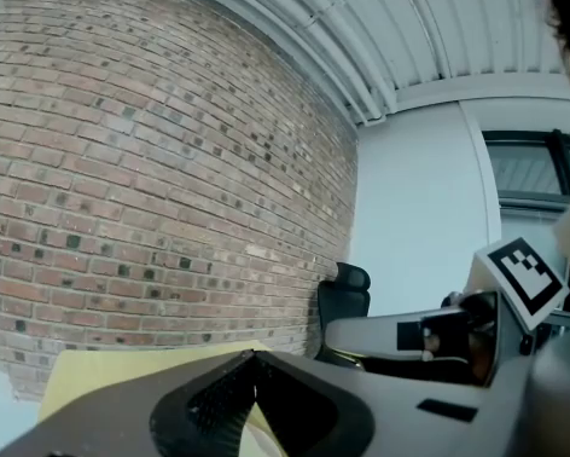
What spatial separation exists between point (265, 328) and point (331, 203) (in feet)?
3.261

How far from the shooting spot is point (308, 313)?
1.164 m

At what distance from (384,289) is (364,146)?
1.430 m

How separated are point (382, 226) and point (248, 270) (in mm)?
1240

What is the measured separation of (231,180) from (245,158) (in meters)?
0.145

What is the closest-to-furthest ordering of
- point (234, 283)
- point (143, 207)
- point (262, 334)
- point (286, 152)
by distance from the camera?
point (143, 207)
point (234, 283)
point (262, 334)
point (286, 152)

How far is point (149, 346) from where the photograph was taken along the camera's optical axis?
463 millimetres

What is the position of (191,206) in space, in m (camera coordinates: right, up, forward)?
(-0.352, 0.094, 0.642)

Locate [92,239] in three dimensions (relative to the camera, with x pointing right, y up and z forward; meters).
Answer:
(-0.590, -0.011, 0.381)

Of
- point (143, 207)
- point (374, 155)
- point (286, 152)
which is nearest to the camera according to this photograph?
point (143, 207)

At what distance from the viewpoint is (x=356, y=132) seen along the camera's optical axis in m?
1.948

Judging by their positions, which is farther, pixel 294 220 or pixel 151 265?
pixel 294 220

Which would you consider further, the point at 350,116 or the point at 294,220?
the point at 350,116

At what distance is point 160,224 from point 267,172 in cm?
58.6

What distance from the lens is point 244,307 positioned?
0.791 metres

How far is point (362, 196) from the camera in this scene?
1.717m

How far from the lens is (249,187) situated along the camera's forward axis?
0.850m

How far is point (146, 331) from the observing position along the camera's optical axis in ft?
1.535

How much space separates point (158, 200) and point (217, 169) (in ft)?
0.922

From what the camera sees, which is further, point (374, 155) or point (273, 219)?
point (374, 155)

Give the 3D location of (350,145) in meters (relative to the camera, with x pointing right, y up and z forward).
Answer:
(0.658, 0.823, 1.767)

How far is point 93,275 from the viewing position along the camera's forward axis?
0.370 meters

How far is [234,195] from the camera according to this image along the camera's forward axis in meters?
0.789
